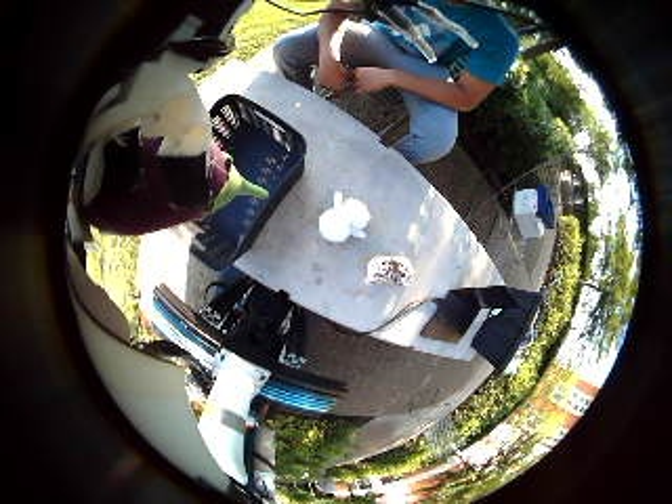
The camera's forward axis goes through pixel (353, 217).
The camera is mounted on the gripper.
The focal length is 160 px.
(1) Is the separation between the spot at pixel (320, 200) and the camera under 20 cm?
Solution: No.
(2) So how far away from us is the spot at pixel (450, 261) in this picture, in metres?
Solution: 0.583 m.
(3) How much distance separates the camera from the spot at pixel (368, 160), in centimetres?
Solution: 47.0 cm.
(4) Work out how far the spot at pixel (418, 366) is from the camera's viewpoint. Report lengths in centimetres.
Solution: 127.3 cm.
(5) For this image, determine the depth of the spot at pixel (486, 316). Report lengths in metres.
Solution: 0.720 m.
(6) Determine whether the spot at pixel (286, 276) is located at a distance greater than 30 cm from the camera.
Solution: Yes.
